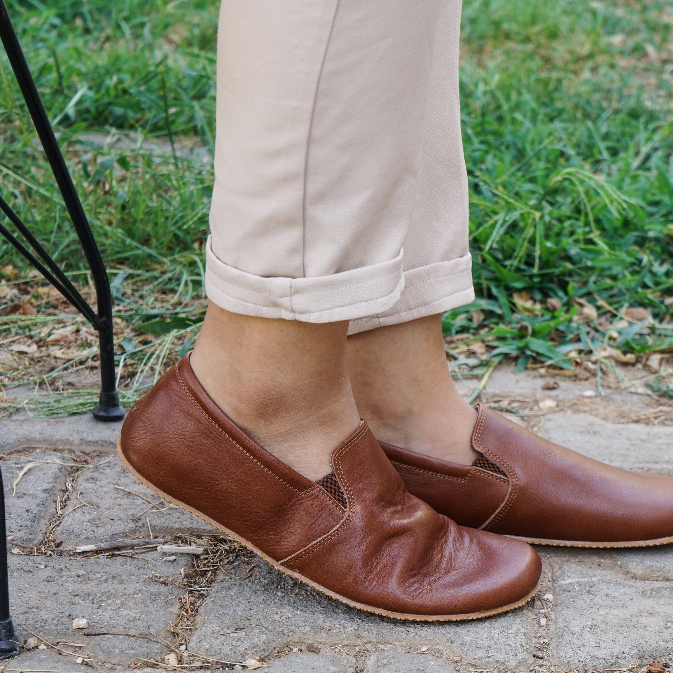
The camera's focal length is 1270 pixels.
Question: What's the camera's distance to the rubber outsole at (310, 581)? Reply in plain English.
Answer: Approximately 0.785 meters.

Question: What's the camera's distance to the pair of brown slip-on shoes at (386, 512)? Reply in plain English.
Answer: The pair of brown slip-on shoes at (386, 512) sits about 0.786 meters away.

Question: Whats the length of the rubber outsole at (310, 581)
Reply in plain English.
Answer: Estimated 0.261 meters.

